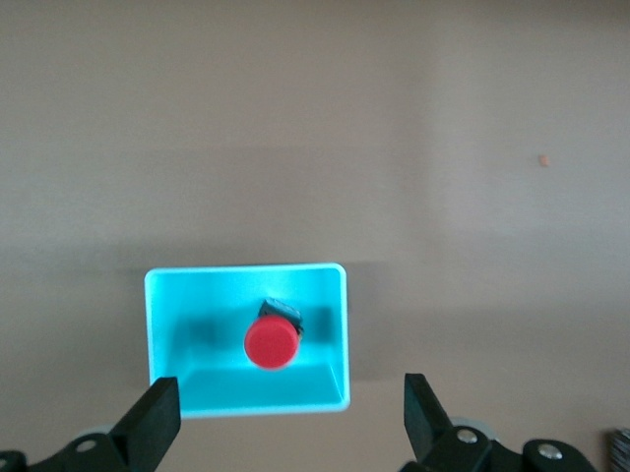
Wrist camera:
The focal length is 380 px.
How far must the fingertips go to be at the red button, in centimeters?
9.5 cm
